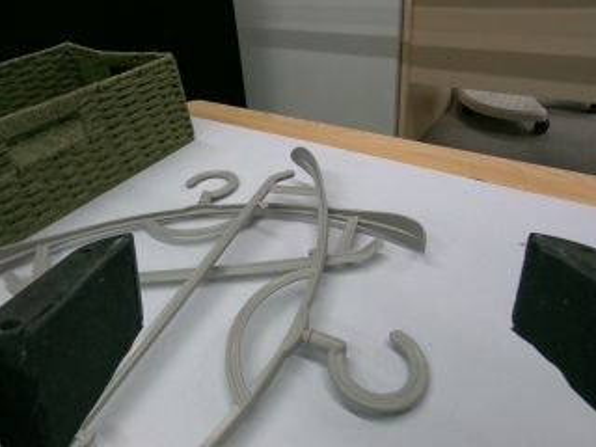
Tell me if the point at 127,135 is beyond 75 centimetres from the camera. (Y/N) N
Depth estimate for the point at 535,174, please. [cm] 45.4 centimetres
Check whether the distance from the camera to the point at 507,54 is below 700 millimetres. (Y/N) N
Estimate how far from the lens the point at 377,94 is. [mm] 1529 millimetres
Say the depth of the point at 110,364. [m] 0.076 metres
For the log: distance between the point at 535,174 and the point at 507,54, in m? 1.005 metres
